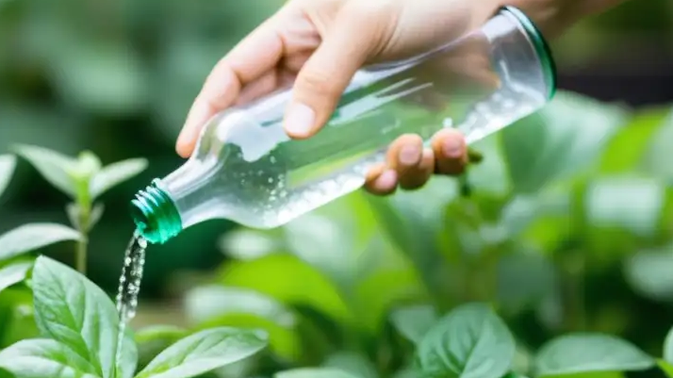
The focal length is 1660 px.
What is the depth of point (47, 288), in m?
0.700
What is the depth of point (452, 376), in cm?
74.5
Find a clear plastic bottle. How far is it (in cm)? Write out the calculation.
Pixel: (354, 131)
Endpoints: (134, 218), (549, 50)
Size in the image = √((549 - 134)² + (218 - 50)²) = 448 px
True size ≈ 22.8 cm
Distance = focal length × true size / size in the image = 1660 × 22.8 / 448 = 84.5 cm
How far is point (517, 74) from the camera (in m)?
0.856
